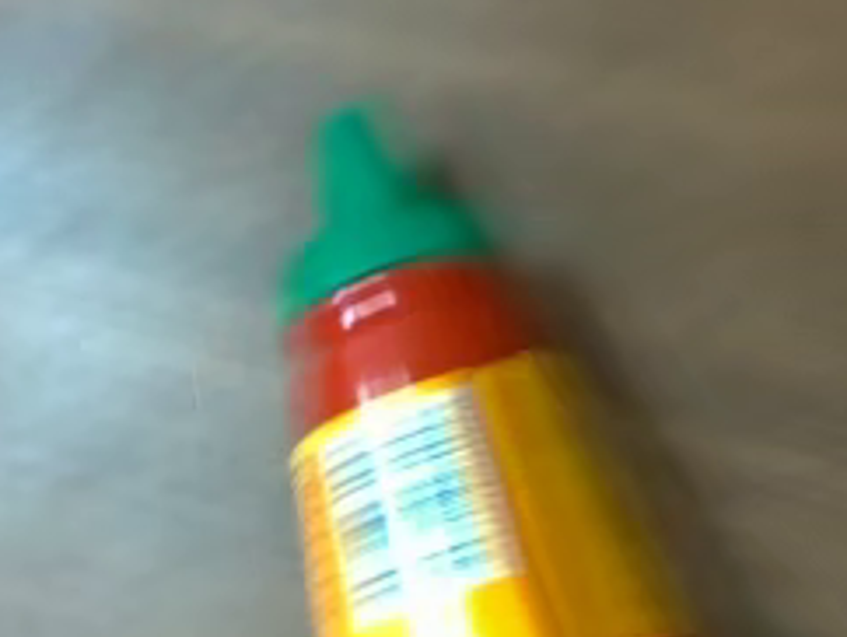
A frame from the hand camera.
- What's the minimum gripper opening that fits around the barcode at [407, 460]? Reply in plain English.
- A grasp on the barcode at [407, 460] requires a jaw opening of about 26 millimetres.
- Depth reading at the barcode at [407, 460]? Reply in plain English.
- The barcode at [407, 460] lies at roughly 184 millimetres from the camera.
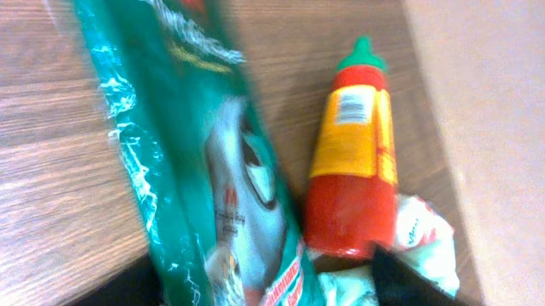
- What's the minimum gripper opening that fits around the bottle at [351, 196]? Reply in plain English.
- A grasp on the bottle at [351, 196] requires a jaw opening of about 55 millimetres.
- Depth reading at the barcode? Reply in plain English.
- The barcode lies at roughly 192 millimetres from the camera.
